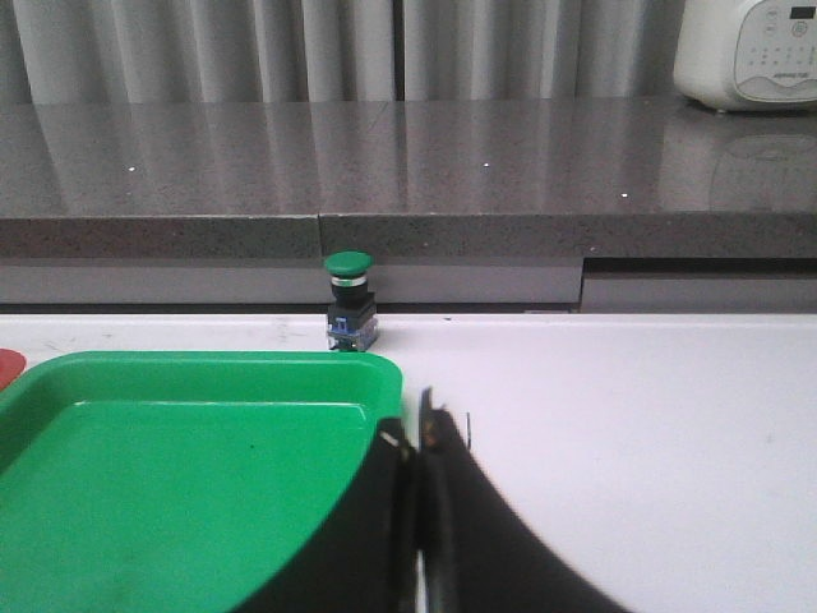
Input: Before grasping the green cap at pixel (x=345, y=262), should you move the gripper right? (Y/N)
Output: N
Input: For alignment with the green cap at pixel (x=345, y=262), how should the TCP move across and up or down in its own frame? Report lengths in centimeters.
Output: 5.2 left, 7.8 down
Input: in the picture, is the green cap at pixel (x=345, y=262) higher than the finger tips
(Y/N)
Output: Y
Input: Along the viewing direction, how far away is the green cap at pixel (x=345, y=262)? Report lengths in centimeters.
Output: 48.6
